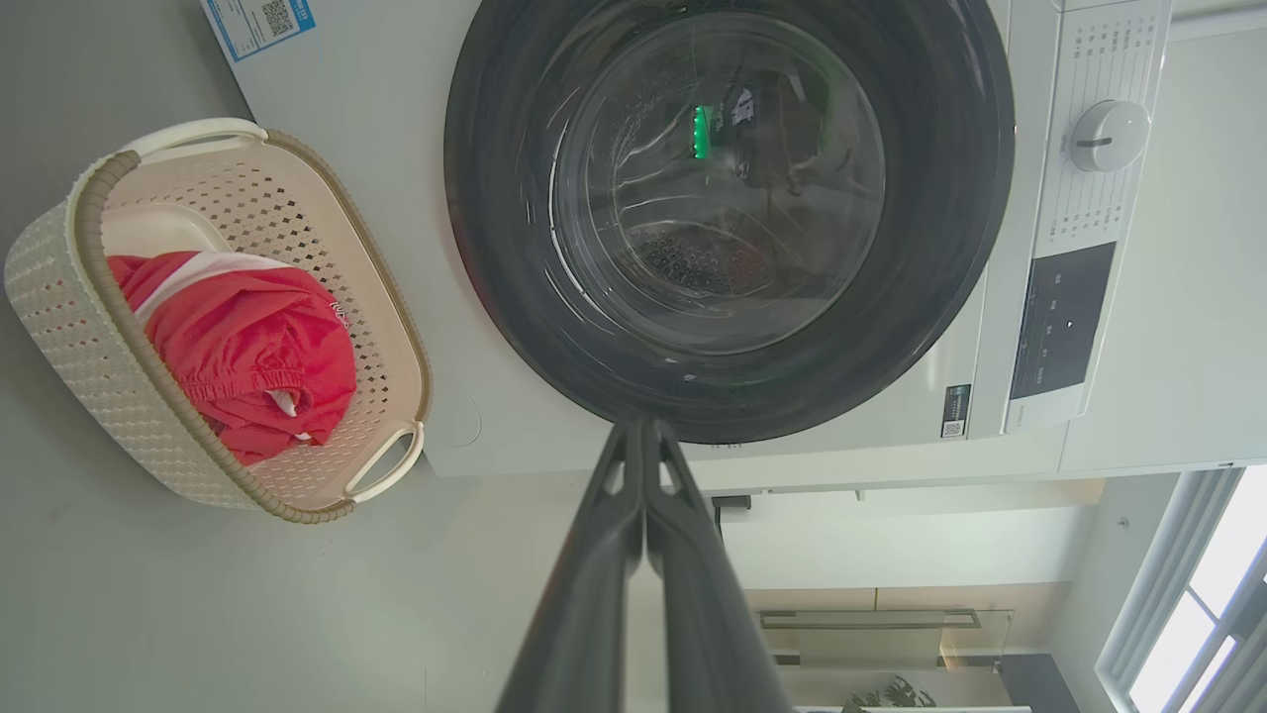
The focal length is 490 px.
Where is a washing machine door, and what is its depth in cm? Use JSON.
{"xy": [717, 198], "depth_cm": 48.6}
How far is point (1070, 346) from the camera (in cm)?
42.0
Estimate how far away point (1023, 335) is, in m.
0.423
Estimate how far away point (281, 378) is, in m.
0.381
